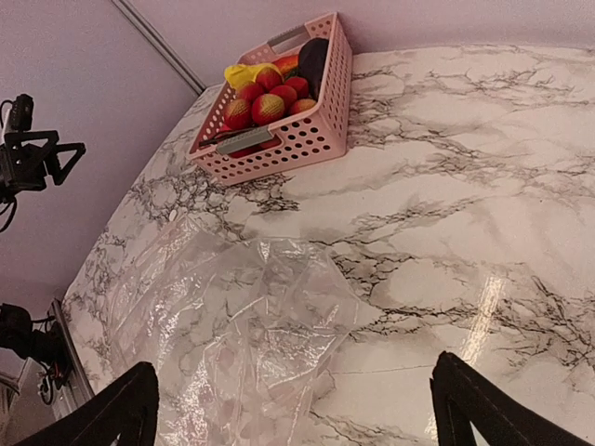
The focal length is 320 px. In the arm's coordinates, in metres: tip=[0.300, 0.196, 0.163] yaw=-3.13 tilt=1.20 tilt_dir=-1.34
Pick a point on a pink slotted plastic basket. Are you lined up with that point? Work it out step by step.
Pink slotted plastic basket: at (312, 135)
Going straight down, the gripper lands at: (398, 406)
Error right in the picture ≈ -0.029 m
Error up in the picture ≈ 0.277 m
Picture right, in the arm's axes = (cos(yaw), sin(yaw)) = (cos(-3.13), sin(-3.13)) = (-1.000, -0.012)
Picture up, in the arm's axes = (-sin(yaw), cos(yaw)) = (0.012, -1.000)
Move = error right × picture right + error up × picture up = -0.029 × (-1.000, -0.012) + 0.277 × (0.012, -1.000) = (0.032, -0.277) m
Goal = tip + move = (0.300, 0.196) + (0.032, -0.277) = (0.332, -0.081) m
Length of the move = √(0.032² + (-0.277)²) = 0.279 m
Lined up (within 0.02 m)? 0.279 ≥ 0.02, so no
